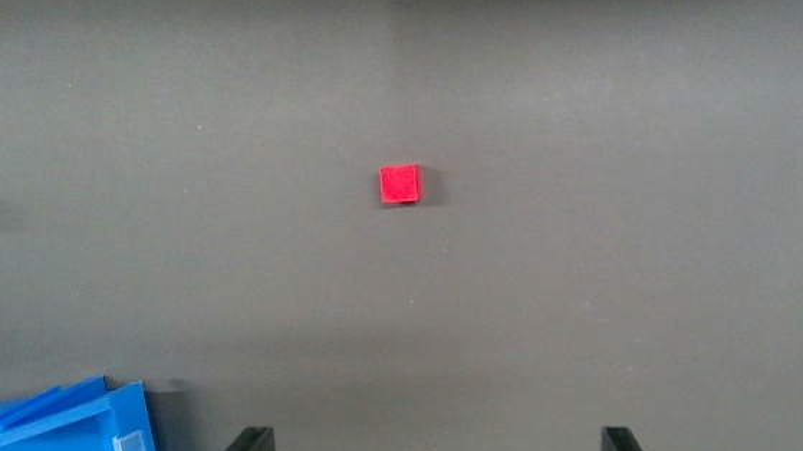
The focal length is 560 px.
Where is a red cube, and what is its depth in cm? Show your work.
Location: (400, 181)
Edges: (381, 183), (421, 183)
Size in the image = 421 - 381 = 40 px
Actual size: about 4.2 cm
Distance from the camera = focal length * actual size / size in the image = 560 * 4.2 / 40 = 58.8 cm
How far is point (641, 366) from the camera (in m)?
0.601
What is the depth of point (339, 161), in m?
0.589
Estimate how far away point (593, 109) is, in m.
0.566
